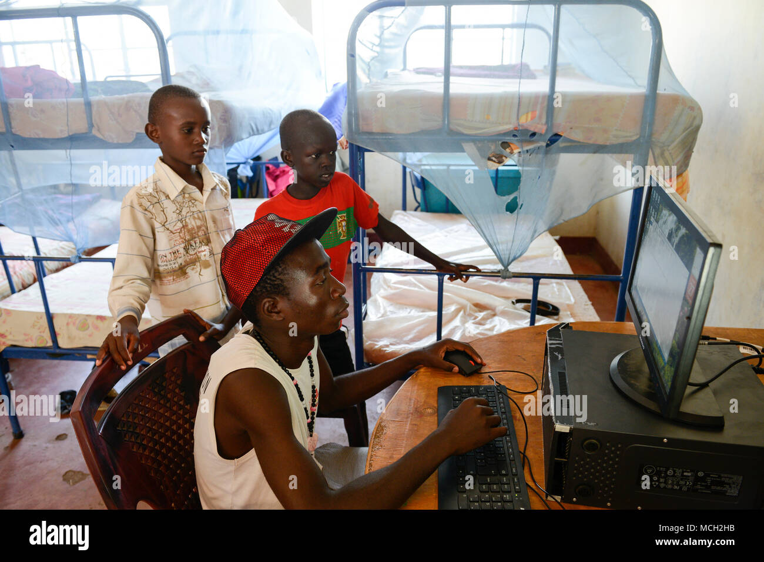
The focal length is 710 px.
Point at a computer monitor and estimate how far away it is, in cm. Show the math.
Location: (672, 304)
Opposite edges: (667, 191), (677, 418)
Size in the image = √((677 − 667)² + (418 − 191)²) = 227 px
True size ≈ 42.6 cm
Distance from the camera = focal length × true size ÷ size in the image = 710 × 42.6 ÷ 227 = 133.2 cm
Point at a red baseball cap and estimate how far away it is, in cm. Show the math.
Location: (264, 251)
Opposite edges: (224, 284), (335, 207)
Size in the image = √((335 − 224)² + (284 − 207)²) = 135 px
True size ≈ 27.9 cm
Distance from the camera = focal length × true size ÷ size in the image = 710 × 27.9 ÷ 135 = 146.7 cm
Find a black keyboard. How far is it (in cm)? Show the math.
Location: (482, 461)
Opposite edges: (471, 386), (488, 508)
Size in the image = √((488 − 471)² + (508 − 386)²) = 123 px
True size ≈ 24.9 cm
Distance from the camera = focal length × true size ÷ size in the image = 710 × 24.9 ÷ 123 = 143.7 cm
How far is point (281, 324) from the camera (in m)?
1.507
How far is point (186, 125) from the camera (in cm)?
212.0
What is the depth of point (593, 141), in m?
2.170
